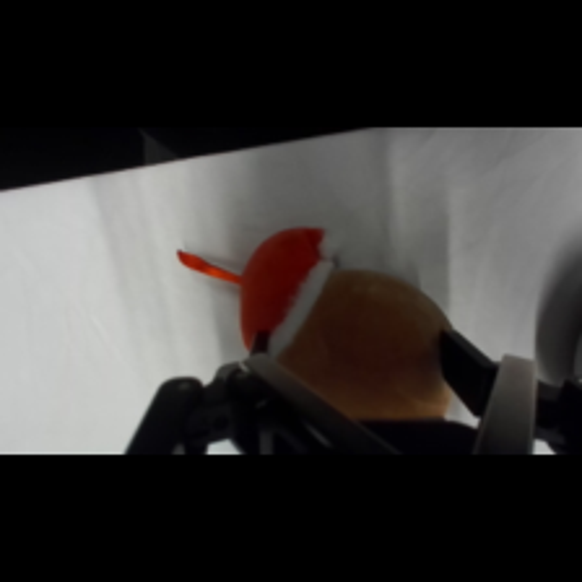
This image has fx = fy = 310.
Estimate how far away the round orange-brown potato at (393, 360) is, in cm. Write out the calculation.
Actual size ≈ 7.1 cm
Opposite edges: (313, 309), (447, 394)
Size in pixels = √((447 - 313)² + (394 - 309)²) = 159 px
Distance from the camera = focal length × actual size / size in pixels = 310 × 7.1 / 159 = 13.8 cm
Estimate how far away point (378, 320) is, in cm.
14.4
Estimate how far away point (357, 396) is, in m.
0.139
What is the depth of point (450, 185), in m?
0.194
